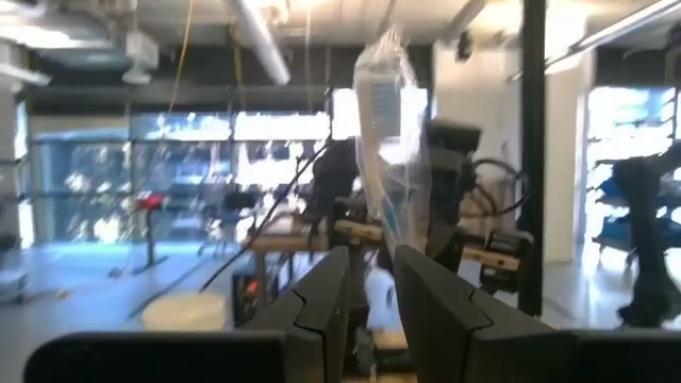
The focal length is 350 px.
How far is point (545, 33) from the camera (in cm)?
62.0
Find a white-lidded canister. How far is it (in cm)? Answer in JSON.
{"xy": [185, 312], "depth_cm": 44.2}
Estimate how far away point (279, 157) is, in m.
4.659
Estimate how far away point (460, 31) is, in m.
4.032
